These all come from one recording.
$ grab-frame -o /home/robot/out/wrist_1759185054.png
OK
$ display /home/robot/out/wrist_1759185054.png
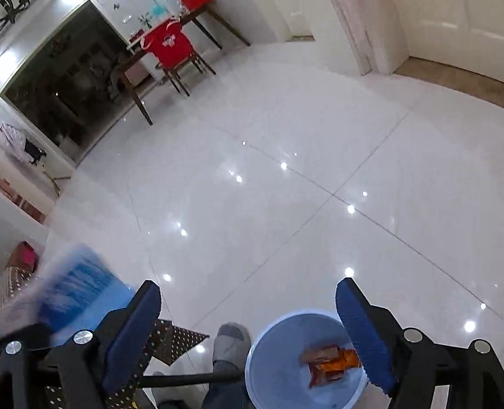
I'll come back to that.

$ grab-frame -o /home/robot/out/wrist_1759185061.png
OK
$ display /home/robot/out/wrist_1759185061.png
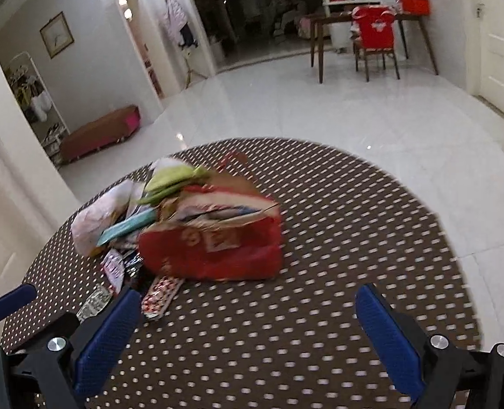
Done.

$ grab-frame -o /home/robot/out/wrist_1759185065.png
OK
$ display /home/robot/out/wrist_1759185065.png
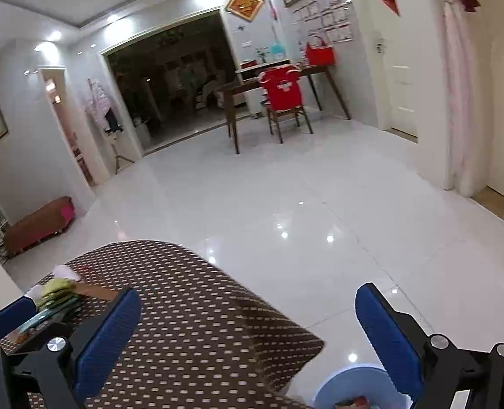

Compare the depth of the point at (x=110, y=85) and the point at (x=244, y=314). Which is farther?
point at (x=110, y=85)
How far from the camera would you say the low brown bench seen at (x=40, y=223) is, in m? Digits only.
2.47
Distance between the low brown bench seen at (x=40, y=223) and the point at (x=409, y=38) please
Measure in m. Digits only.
3.87
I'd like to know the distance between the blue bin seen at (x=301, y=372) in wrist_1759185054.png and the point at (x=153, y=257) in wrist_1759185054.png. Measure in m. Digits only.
0.98
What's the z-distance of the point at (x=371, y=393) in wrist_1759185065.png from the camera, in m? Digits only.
0.58
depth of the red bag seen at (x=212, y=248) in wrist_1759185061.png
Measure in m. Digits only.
0.22
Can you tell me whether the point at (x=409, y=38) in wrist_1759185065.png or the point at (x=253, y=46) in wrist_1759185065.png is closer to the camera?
point at (x=409, y=38) in wrist_1759185065.png
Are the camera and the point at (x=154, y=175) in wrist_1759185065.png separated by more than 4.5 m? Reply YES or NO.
NO
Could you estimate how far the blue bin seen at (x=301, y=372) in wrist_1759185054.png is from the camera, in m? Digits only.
0.62
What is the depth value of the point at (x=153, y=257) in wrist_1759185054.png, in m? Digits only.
1.33
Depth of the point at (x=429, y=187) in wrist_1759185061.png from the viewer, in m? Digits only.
1.17
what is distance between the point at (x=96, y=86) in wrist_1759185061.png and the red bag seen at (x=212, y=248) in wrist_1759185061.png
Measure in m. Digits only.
3.47
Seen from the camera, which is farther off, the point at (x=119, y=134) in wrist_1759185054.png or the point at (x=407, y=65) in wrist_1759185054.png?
point at (x=119, y=134) in wrist_1759185054.png
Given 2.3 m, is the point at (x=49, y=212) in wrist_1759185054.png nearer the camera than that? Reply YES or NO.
NO
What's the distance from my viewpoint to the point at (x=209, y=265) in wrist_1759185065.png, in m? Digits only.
0.34
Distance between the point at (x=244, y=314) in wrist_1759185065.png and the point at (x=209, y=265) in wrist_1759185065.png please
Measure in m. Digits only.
0.09
